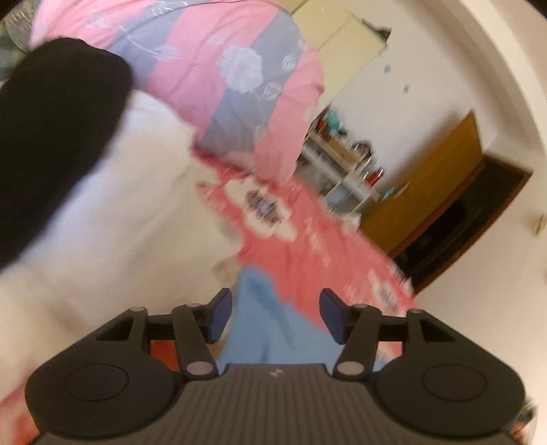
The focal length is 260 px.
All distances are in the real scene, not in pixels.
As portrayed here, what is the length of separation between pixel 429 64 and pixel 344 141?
1318 millimetres

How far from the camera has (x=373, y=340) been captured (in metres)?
0.074

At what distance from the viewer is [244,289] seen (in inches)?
11.05

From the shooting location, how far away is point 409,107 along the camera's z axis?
1.983m

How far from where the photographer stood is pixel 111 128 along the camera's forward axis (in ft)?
0.505

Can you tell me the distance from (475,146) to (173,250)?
2.842 meters

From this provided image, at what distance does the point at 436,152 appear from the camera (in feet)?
6.172

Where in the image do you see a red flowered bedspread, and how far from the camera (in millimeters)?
(307, 232), 712 millimeters

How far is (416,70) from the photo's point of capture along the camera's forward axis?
1778 mm

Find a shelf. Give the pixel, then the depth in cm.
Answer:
(345, 164), 194.7 cm

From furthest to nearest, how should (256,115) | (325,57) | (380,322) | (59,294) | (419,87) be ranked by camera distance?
(419,87) > (325,57) > (256,115) > (59,294) > (380,322)

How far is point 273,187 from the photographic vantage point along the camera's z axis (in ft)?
2.510

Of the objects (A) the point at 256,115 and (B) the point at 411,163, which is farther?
(B) the point at 411,163

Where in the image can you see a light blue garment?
(274, 328)

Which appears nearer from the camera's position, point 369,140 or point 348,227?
point 348,227

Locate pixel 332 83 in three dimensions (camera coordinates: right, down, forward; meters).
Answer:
(0.435, -1.135, 1.646)

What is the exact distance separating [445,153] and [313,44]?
4.814ft

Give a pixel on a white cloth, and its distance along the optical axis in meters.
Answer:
(112, 212), 0.148 meters

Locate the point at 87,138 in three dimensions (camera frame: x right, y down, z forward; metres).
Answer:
(-0.132, -0.067, 0.134)

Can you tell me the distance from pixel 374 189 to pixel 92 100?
222.2 centimetres

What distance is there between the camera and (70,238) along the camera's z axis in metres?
0.129
